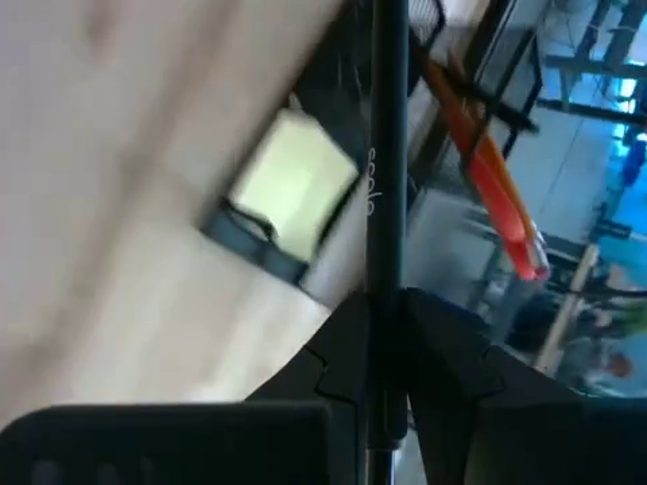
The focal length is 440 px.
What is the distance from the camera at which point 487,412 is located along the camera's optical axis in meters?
0.05

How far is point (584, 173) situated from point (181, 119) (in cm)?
382.3

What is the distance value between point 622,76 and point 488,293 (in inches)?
62.24

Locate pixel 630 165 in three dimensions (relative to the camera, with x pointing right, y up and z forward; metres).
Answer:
(2.444, 0.618, 3.306)

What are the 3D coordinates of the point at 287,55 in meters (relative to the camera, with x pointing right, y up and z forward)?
(-0.020, 0.105, 0.247)

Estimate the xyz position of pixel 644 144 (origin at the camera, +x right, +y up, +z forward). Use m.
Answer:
(2.503, 0.761, 3.217)

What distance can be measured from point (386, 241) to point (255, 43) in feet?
0.57

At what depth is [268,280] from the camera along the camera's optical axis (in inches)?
11.93

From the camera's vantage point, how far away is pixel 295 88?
0.851ft

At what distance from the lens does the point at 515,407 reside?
5.1 cm

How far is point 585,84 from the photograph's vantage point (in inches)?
117.19

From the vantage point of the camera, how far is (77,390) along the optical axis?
0.720ft

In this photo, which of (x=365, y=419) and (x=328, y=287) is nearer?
(x=365, y=419)

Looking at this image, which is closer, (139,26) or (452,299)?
(139,26)

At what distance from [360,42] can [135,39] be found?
149 millimetres

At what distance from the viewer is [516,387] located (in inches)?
2.32

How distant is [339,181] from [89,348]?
18.8cm

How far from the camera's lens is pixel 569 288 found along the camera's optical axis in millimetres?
2548

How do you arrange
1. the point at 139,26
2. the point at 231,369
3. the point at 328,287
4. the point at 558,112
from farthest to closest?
the point at 558,112 > the point at 328,287 > the point at 231,369 > the point at 139,26

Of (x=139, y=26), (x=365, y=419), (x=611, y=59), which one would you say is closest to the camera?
(x=365, y=419)

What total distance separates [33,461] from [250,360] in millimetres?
290

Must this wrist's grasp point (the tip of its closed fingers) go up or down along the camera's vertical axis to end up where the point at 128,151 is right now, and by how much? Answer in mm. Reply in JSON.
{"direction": "up", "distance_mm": 58}

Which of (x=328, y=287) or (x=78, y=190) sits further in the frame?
(x=328, y=287)

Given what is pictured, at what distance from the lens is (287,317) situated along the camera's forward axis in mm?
334

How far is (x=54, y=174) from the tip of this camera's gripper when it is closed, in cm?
14.9

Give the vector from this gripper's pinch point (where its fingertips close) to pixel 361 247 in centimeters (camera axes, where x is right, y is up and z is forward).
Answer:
(1.7, 1.4, 27.5)

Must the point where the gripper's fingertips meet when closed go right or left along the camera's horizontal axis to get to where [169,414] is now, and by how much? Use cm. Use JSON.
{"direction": "left", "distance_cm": 2.9}
